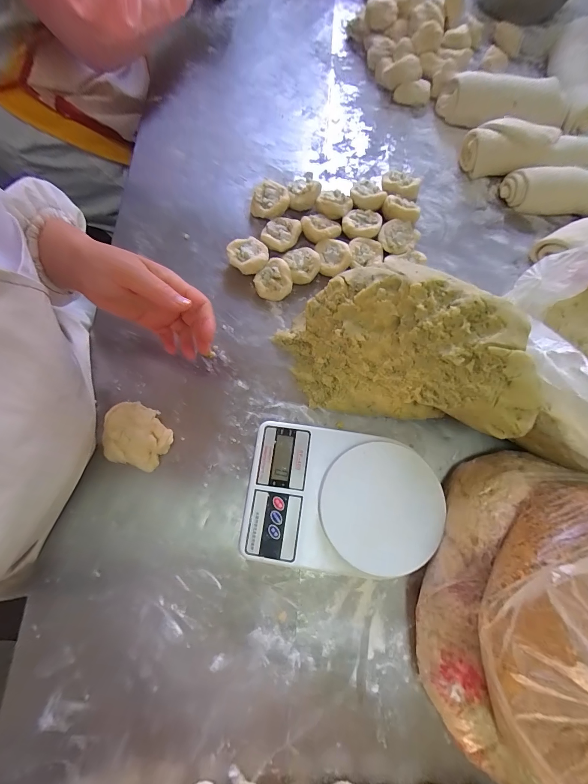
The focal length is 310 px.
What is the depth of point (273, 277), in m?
0.403
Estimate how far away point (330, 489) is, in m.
0.344
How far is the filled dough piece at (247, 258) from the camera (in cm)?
42.1
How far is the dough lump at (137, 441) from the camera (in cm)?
36.2
